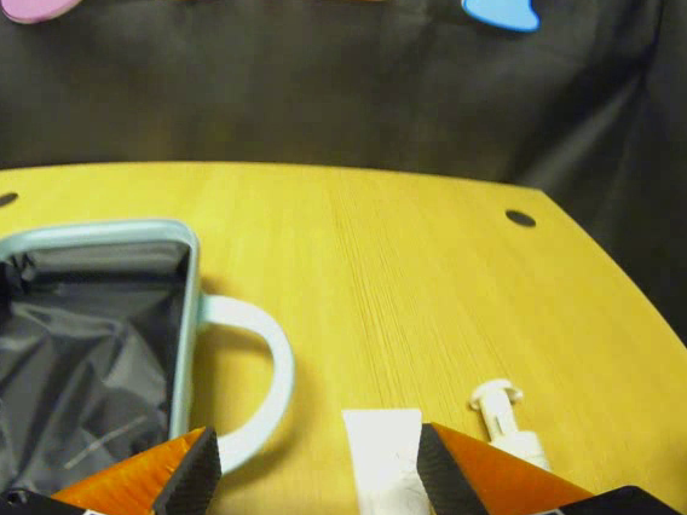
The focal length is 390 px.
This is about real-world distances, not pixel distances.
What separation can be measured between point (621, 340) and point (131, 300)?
510 millimetres

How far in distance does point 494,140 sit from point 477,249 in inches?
12.58

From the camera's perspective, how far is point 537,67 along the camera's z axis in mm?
557

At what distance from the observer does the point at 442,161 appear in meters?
0.676

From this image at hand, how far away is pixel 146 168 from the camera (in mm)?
581

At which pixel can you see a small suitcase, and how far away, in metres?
[80, 231], 0.288 metres

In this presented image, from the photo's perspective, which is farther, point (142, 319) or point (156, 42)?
point (156, 42)

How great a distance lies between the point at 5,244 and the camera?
25.9 cm

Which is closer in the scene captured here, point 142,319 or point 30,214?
point 142,319

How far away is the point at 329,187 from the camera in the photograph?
1.903 ft

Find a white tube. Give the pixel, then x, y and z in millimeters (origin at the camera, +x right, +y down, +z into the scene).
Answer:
(388, 503), at (31, 174, 196)

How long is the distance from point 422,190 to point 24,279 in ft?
1.851

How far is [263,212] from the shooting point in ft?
1.623

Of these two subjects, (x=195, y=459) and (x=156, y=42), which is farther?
(x=156, y=42)

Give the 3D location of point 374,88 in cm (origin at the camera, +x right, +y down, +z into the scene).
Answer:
(5.2, -30.6, 56.4)

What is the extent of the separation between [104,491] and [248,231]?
400mm

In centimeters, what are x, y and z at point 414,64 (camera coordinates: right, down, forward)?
(11.6, -35.0, 54.2)

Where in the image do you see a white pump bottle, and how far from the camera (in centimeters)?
(503, 424), 22.9 centimeters

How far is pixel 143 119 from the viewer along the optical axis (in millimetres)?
543

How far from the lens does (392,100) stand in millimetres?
582
